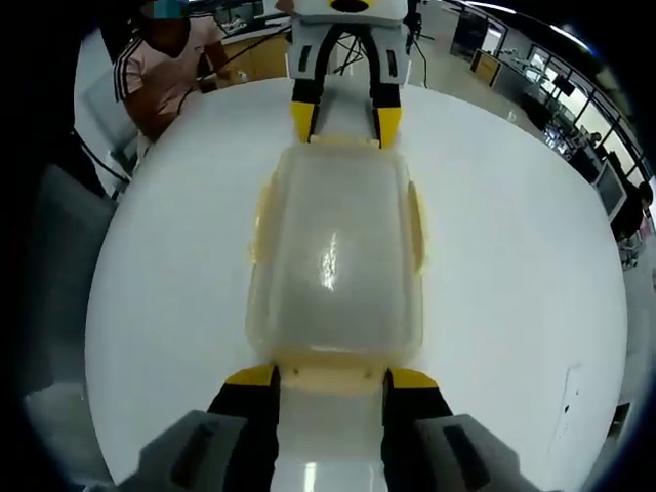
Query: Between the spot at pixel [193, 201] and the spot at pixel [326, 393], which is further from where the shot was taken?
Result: the spot at pixel [193, 201]
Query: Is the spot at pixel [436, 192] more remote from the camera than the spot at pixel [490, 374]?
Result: yes
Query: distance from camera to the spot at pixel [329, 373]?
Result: approx. 111 millimeters
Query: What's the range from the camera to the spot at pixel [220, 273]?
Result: approx. 146 millimeters
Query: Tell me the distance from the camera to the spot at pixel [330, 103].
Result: approx. 226 millimeters
